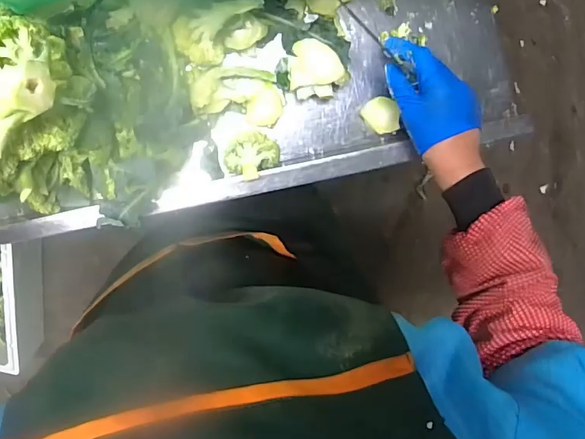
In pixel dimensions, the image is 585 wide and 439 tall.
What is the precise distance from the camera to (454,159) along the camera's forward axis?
424 mm

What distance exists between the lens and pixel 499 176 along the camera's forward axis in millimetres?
1344

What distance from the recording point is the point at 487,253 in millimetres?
392

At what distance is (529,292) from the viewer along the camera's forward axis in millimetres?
372

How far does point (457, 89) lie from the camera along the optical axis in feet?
1.383

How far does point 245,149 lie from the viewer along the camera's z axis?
19.54 inches

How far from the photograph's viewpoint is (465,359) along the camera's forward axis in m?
0.273

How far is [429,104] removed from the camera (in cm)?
41.9

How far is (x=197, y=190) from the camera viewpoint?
0.483m
